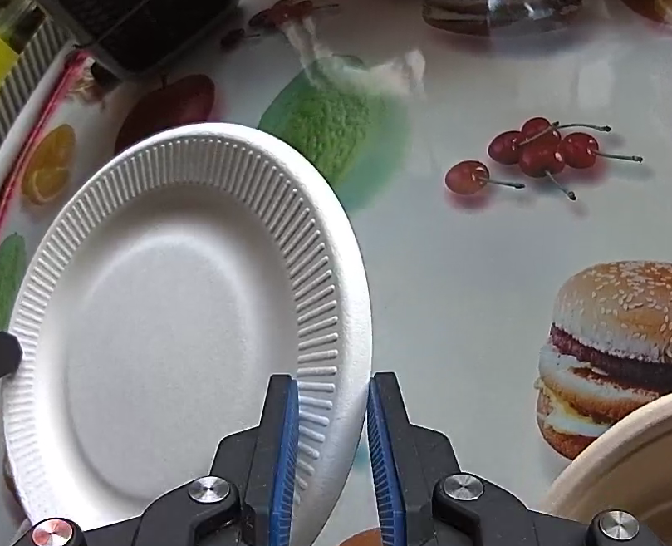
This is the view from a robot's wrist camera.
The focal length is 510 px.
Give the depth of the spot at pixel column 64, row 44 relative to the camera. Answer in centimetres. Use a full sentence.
Looking through the camera, the spot at pixel column 64, row 44 is about 45.7 cm away.
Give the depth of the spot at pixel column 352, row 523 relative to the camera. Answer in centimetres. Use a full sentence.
Looking through the camera, the spot at pixel column 352, row 523 is about 17.8 cm away.
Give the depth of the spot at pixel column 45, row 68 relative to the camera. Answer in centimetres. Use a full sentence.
Looking through the camera, the spot at pixel column 45, row 68 is about 44.3 cm away.
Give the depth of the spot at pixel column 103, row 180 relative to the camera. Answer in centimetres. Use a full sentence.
Looking through the camera, the spot at pixel column 103, row 180 is about 19.0 cm away.
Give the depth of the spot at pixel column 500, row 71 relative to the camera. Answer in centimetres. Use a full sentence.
Looking through the camera, the spot at pixel column 500, row 71 is about 22.8 cm away.
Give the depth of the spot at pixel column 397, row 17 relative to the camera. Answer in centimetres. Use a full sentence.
Looking through the camera, the spot at pixel column 397, row 17 is about 26.7 cm away.
